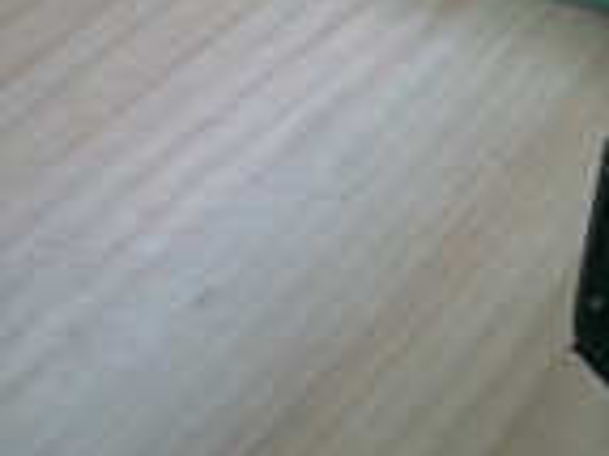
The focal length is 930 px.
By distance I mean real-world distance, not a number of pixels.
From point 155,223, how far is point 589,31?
0.251ft

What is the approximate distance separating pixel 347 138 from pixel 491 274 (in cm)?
2.8

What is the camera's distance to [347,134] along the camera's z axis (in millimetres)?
145

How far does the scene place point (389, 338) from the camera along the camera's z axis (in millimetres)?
137

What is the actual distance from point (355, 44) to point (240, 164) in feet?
0.091

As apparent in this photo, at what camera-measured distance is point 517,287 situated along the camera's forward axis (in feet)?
0.470

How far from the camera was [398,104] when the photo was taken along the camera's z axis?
0.487 ft

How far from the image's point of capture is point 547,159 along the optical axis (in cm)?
15.0

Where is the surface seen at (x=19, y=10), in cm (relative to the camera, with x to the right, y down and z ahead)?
(-4.5, -3.5, 14.1)

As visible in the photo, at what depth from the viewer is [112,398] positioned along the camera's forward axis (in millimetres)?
127

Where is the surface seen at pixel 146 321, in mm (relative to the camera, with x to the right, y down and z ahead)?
(-22, 13, 131)

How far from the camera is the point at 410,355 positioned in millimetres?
137

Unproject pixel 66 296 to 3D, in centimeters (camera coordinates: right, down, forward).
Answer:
(-3.4, 1.0, 13.0)

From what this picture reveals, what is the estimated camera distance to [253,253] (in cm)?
13.7

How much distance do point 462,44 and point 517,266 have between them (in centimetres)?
3.6

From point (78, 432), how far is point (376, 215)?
53 mm

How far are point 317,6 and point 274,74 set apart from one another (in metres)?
0.014

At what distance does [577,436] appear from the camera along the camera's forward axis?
0.139m
